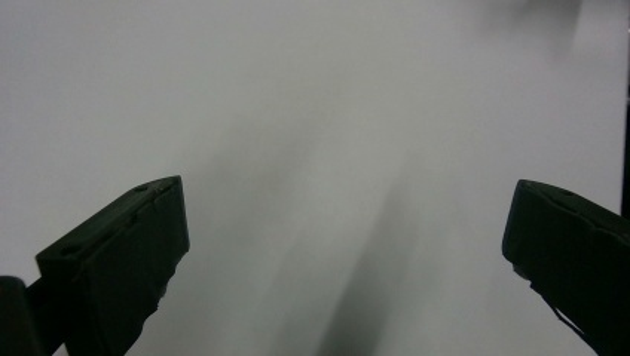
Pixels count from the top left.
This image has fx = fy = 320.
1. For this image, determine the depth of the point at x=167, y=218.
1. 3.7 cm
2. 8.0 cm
2
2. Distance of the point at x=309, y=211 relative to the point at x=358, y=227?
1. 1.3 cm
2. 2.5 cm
2
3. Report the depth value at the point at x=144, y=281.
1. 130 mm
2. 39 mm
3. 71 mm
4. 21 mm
3
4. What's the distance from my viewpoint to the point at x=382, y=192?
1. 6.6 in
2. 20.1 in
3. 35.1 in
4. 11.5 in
1
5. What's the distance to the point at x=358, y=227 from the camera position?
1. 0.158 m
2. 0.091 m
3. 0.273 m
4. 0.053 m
1
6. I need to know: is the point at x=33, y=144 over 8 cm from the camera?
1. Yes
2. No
1
